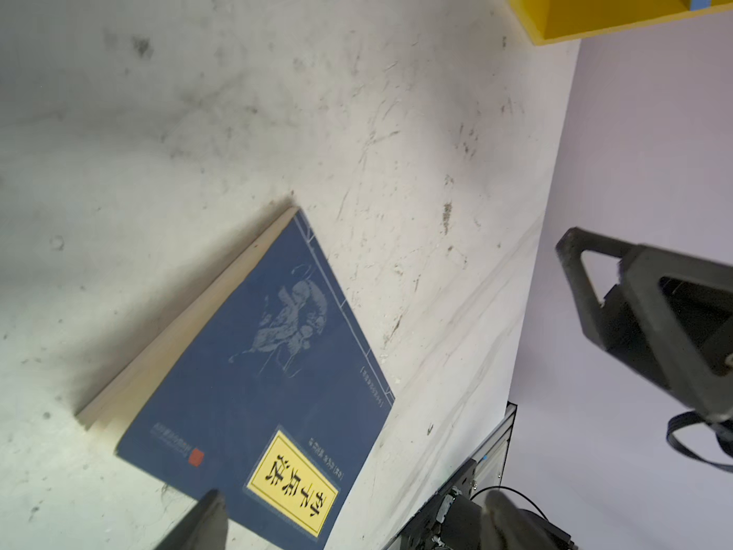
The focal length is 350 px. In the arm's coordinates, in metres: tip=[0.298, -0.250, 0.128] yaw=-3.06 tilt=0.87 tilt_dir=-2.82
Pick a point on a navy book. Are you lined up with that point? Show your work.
Navy book: pixel (261, 421)
Spot straight below the gripper: (198, 400)
Gap right in the picture: about 0.033 m
Gap up in the picture: about -0.028 m
Picture right, in the arm's axes = (cos(yaw), sin(yaw)) = (cos(-3.06), sin(-3.06)) = (-0.997, -0.082)
Picture up, in the arm's axes = (-sin(yaw), cos(yaw)) = (0.082, -0.997)
Move = gap right * picture right + gap up * picture up = 0.033 * (-0.997, -0.082) + (-0.028) * (0.082, -0.997) = (-0.035, 0.025) m
Goal = tip + move = (0.298, -0.250) + (-0.035, 0.025) = (0.263, -0.225) m
Distance to move = sqrt((-0.035)^2 + 0.025^2) = 0.043 m
Lined up (within 0.02 m)? 0.043 >= 0.02, so no
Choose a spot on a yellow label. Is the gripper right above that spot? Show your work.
Yellow label: pixel (289, 482)
Spot straight below the gripper: (198, 400)
Gap right in the picture: about 0.049 m
Gap up in the picture: about -0.074 m
Picture right, in the arm's axes = (cos(yaw), sin(yaw)) = (cos(-3.06), sin(-3.06)) = (-0.997, -0.082)
Picture up, in the arm's axes = (-sin(yaw), cos(yaw)) = (0.082, -0.997)
Move = gap right * picture right + gap up * picture up = 0.049 * (-0.997, -0.082) + (-0.074) * (0.082, -0.997) = (-0.055, 0.070) m
Goal = tip + move = (0.298, -0.250) + (-0.055, 0.070) = (0.243, -0.180) m
Distance to move = sqrt((-0.055)^2 + 0.070^2) = 0.089 m
Lined up (within 0.02 m)? 0.089 >= 0.02, so no
